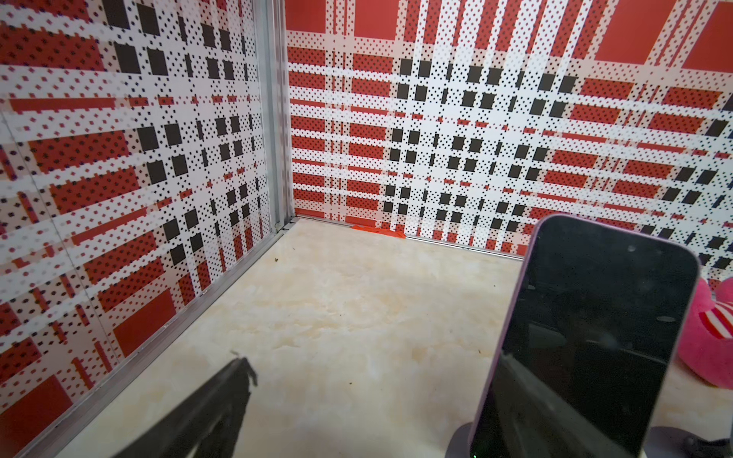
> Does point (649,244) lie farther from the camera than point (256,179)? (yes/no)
no
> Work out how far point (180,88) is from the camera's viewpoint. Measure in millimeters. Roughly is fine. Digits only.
300
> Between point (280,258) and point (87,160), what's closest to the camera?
point (87,160)
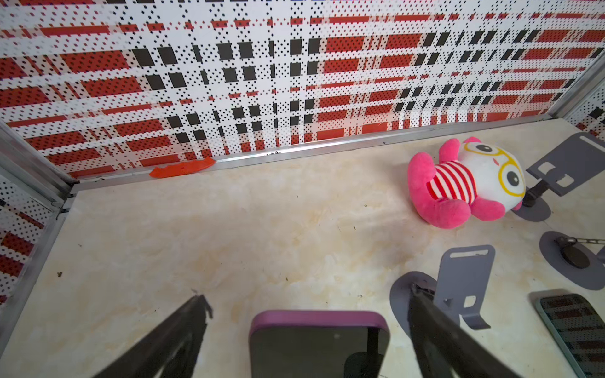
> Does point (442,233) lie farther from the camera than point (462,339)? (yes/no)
yes
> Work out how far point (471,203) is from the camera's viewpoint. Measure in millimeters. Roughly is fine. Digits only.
329
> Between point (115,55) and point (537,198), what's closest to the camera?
point (115,55)
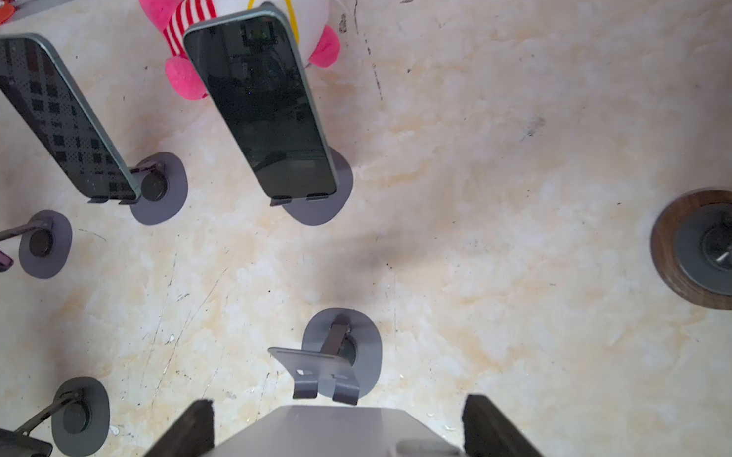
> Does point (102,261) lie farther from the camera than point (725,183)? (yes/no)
yes
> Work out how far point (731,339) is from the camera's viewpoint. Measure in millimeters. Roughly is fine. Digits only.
294
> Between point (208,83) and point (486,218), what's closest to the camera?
point (208,83)
